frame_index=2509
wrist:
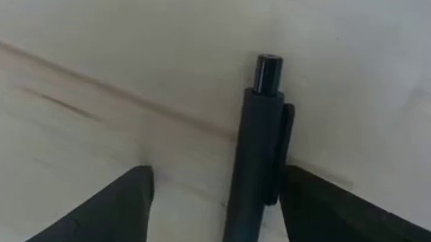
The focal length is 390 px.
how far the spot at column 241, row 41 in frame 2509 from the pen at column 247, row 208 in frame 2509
Roughly 43 millimetres
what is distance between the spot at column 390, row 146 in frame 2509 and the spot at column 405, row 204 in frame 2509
Roughly 19 millimetres
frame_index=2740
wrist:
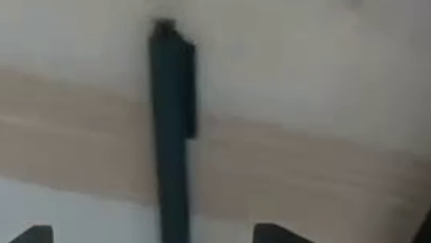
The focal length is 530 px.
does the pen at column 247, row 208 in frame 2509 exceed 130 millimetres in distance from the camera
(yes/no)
No
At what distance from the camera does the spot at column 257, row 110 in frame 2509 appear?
Roughly 93 millimetres
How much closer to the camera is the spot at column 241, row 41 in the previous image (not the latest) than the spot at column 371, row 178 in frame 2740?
97 millimetres
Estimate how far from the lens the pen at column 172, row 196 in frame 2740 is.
Roughly 171 millimetres
